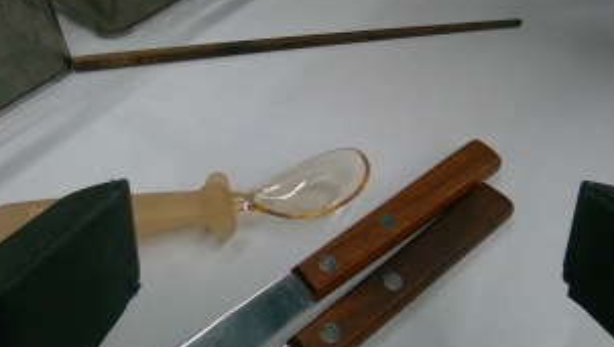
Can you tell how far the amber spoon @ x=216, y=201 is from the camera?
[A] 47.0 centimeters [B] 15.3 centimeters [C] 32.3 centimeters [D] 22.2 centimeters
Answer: B
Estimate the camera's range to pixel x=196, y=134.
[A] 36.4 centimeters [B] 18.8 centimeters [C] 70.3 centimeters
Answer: B
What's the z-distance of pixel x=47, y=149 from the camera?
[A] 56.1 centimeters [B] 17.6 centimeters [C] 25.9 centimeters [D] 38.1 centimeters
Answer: B
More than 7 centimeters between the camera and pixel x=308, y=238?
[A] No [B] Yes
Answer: B
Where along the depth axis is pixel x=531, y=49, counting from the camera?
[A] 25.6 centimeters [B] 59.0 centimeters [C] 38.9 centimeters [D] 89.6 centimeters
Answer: A
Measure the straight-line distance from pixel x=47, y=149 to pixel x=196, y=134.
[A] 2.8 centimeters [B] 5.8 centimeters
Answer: B
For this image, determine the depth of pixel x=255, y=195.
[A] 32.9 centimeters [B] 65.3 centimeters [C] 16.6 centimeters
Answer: C
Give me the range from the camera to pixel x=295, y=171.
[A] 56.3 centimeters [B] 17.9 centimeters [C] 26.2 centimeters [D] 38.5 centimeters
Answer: B
